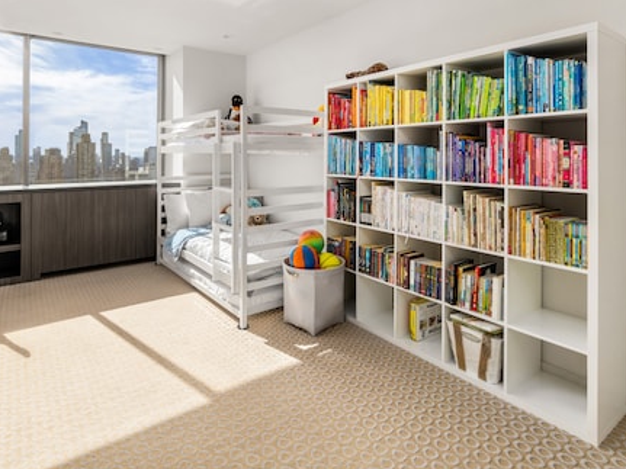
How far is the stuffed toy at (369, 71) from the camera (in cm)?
309.7
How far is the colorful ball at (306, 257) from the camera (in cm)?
299.0
